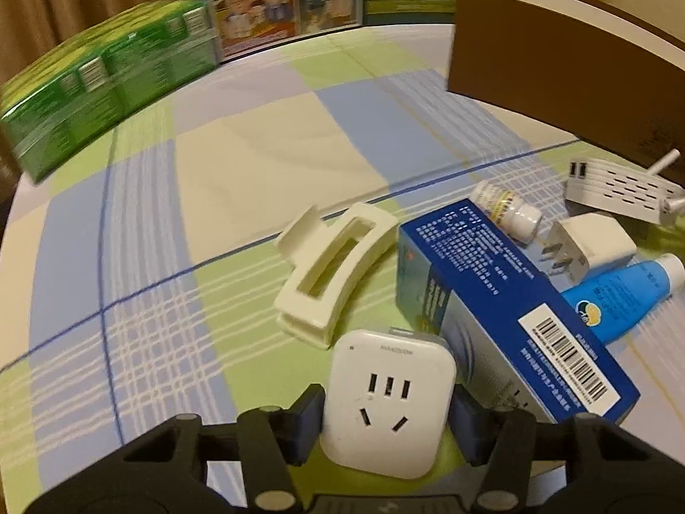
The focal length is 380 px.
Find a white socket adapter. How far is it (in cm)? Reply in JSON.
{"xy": [389, 399], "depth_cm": 12.9}
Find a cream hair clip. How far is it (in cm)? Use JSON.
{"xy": [328, 272], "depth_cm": 20.3}
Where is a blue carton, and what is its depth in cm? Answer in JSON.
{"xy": [504, 302], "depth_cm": 13.9}
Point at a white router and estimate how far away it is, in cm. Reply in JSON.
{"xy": [629, 193], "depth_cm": 20.9}
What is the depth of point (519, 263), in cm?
14.9
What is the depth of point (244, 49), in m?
0.376
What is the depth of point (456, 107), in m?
0.328
